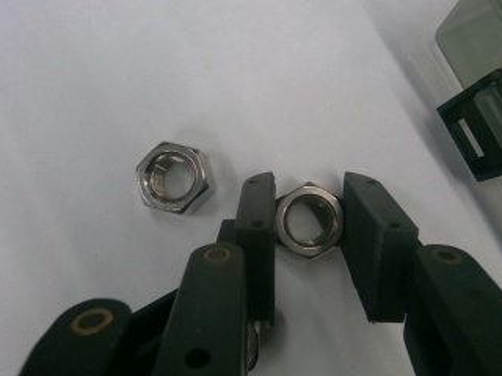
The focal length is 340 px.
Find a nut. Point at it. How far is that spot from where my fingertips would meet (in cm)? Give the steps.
Where the fingertips would meet: at (304, 207), depth ≈ 11.2 cm
Nut: at (170, 155), depth ≈ 10.4 cm
Ahead = object depth − fingertip depth = 10.4 − 11.2 = -0.8 cm
Right of the fingertips ≈ -4.1 cm
Down from the fingertips ≈ -1.6 cm
Distance = √(ahead² + right² + down²) = √((-0.8)² + (-4.1)² + (-1.6)²) = 4.5 cm
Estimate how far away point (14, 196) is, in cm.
11.4
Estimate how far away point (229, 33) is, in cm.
11.8
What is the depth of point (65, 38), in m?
0.119
